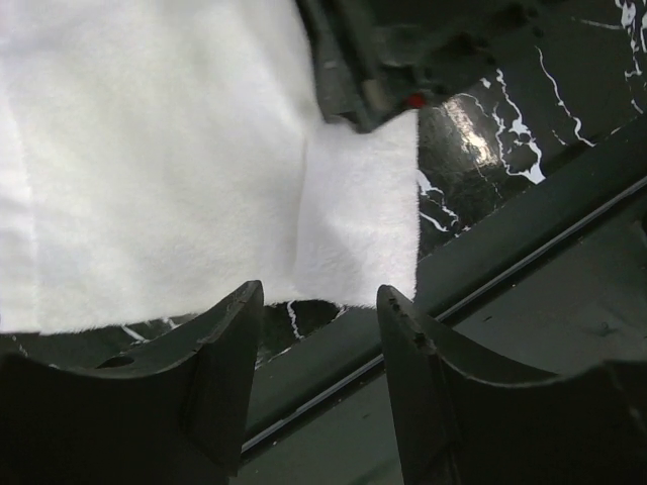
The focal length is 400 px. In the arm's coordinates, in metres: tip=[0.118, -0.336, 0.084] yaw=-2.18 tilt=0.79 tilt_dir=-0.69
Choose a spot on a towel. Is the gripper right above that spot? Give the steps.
Towel: pixel (176, 171)
Spot straight below the gripper: (311, 275)
Offset right in the picture: about -0.070 m
Offset up in the picture: about 0.053 m
Picture right, in the arm's axes = (cos(yaw), sin(yaw)) = (cos(-2.18), sin(-2.18)) = (-0.572, -0.820)
Picture up, in the arm's axes = (-sin(yaw), cos(yaw)) = (0.820, -0.572)
Move = offset right * picture right + offset up * picture up = -0.070 * (-0.572, -0.820) + 0.053 * (0.820, -0.572) = (0.083, 0.027) m
Target = tip + move = (0.118, -0.336) + (0.083, 0.027) = (0.201, -0.309) m
Distance to move = sqrt(0.083^2 + 0.027^2) = 0.087 m
Lined up (within 0.02 m)? 0.087 >= 0.02, so no
